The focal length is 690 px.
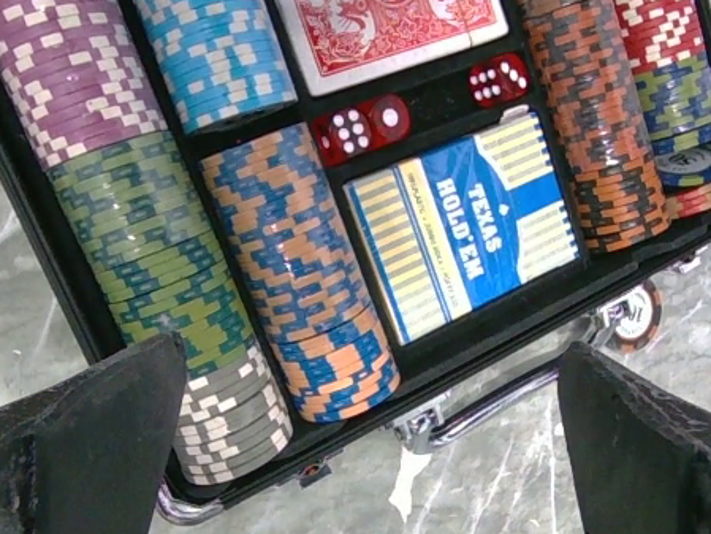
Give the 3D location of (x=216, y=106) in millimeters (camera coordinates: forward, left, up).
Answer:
(216, 43, 50)

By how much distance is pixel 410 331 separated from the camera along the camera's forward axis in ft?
0.862

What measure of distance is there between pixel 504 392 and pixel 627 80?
14.3cm

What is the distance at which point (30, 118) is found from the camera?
202mm

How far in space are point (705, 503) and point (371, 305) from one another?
0.577 feet

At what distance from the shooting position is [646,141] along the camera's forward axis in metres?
0.279

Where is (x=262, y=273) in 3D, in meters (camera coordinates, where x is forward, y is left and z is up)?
(0.228, 0.030, -0.002)

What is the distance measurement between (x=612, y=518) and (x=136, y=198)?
0.156 metres

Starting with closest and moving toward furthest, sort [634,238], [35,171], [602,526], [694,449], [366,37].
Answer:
[694,449] → [602,526] → [35,171] → [366,37] → [634,238]

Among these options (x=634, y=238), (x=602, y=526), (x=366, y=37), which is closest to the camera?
(x=602, y=526)

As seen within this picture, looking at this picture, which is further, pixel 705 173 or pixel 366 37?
pixel 705 173

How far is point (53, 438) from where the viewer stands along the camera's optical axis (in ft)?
0.315

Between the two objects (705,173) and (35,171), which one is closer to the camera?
(35,171)

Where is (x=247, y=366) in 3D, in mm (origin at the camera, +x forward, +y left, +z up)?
(224, 34, -32)

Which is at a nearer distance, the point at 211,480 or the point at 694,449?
the point at 694,449

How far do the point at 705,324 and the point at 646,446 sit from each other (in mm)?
305

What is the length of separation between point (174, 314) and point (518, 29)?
0.178 metres

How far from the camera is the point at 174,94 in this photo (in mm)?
222

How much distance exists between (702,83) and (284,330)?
0.680 feet

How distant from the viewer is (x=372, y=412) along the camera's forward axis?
0.253 meters

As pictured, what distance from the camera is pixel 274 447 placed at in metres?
0.229

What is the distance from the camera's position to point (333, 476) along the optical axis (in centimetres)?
28.6

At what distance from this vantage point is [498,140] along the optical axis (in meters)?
0.272
